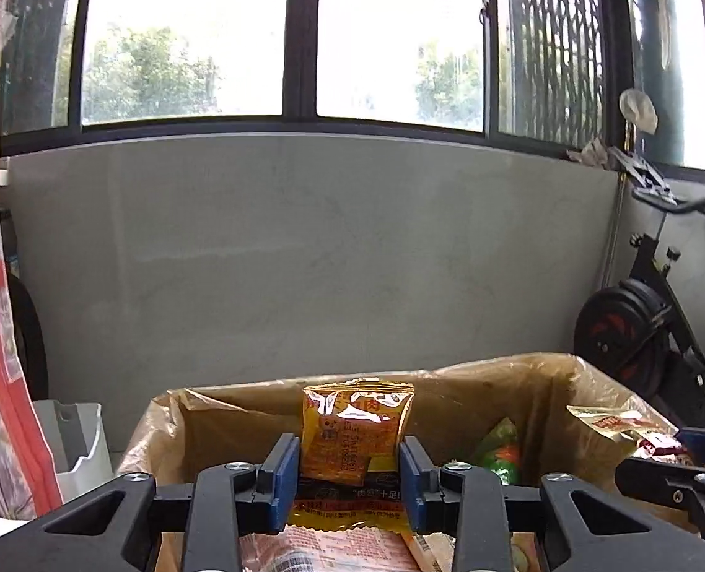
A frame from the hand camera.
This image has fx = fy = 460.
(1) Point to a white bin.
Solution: column 76, row 445
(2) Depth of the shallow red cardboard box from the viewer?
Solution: I don't see any shallow red cardboard box in this image.
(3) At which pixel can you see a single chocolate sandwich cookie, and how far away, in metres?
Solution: I don't see any single chocolate sandwich cookie in this image.
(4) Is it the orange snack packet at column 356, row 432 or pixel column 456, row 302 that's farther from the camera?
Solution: pixel column 456, row 302
